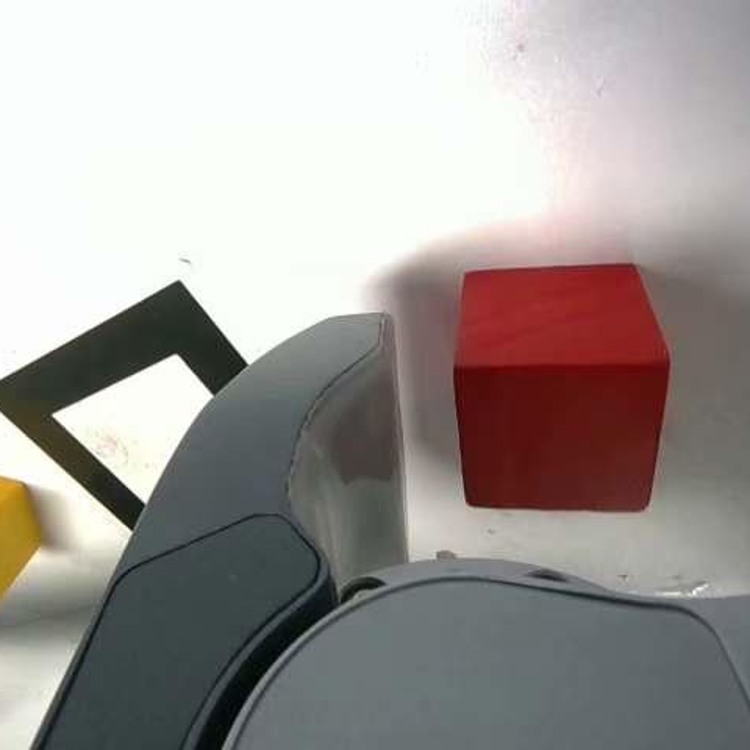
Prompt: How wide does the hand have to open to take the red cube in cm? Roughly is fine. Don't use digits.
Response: Four centimetres

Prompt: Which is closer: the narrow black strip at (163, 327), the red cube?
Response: The red cube

